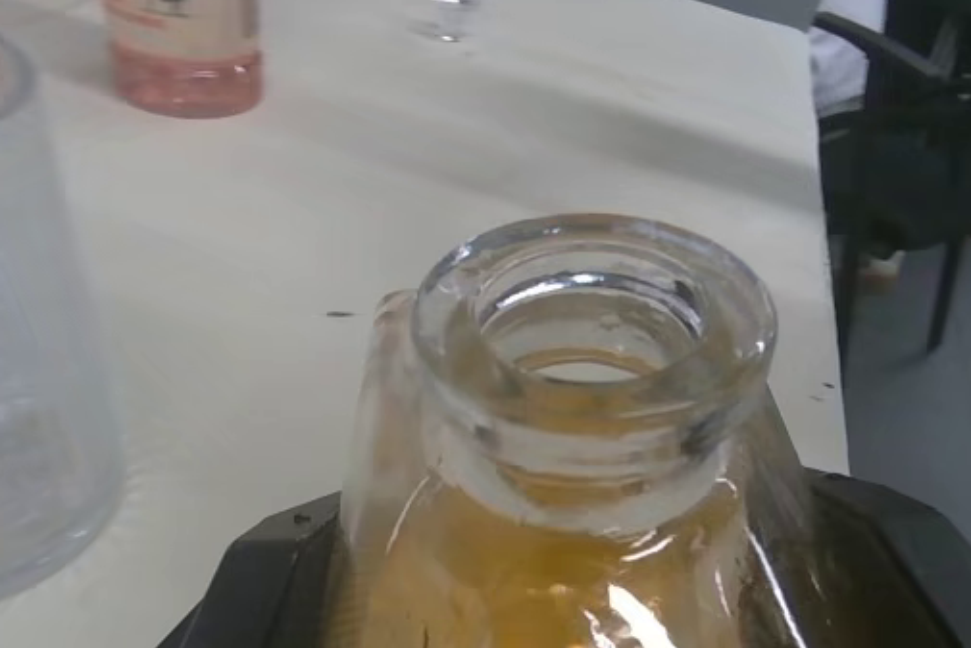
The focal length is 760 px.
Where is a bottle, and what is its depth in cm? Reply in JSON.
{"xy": [185, 54], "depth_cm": 29.7}
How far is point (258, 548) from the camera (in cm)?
7.5
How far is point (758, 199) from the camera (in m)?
0.346
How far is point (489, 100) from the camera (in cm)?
37.5
